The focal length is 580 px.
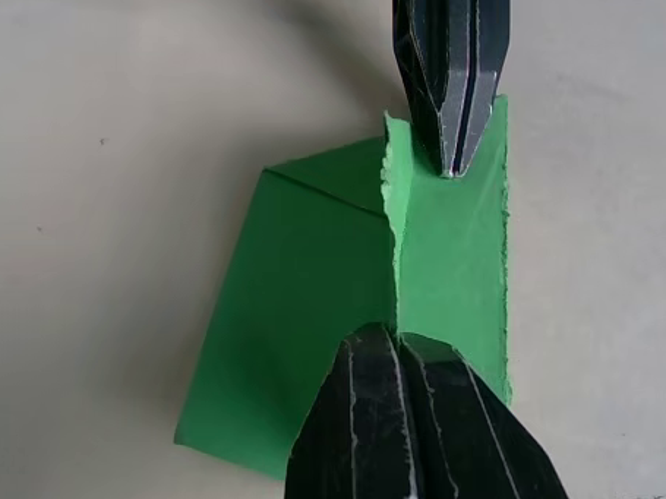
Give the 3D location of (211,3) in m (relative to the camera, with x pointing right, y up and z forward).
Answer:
(-0.037, 0.074, 0.178)

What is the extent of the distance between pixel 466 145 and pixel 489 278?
0.124 feet

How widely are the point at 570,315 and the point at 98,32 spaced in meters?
0.147

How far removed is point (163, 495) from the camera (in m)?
0.101

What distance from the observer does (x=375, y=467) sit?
0.060m

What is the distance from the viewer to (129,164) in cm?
13.9

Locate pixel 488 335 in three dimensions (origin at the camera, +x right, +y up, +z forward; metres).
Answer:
(0.040, -0.022, 0.144)

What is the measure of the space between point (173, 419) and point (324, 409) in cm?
5.1

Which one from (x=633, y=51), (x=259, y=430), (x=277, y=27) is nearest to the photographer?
(x=259, y=430)

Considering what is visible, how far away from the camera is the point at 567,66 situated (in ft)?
0.698

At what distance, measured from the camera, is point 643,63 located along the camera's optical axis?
23.2cm

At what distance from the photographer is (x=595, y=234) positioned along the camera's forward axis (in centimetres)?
16.4

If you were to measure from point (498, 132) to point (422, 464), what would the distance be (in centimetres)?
13.3

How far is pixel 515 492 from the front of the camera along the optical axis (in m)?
0.059

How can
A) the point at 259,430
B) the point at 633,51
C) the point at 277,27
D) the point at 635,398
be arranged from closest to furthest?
the point at 259,430, the point at 635,398, the point at 277,27, the point at 633,51

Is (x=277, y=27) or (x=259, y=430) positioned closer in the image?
(x=259, y=430)

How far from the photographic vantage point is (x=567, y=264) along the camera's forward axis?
15.4 centimetres

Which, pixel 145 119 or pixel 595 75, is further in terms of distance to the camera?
pixel 595 75

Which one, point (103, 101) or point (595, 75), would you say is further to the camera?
point (595, 75)

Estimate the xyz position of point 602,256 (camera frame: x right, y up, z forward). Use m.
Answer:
(0.077, -0.002, 0.160)

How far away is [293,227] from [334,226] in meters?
0.010

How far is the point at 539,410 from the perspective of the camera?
12.9cm

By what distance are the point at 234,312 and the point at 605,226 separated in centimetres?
11.3
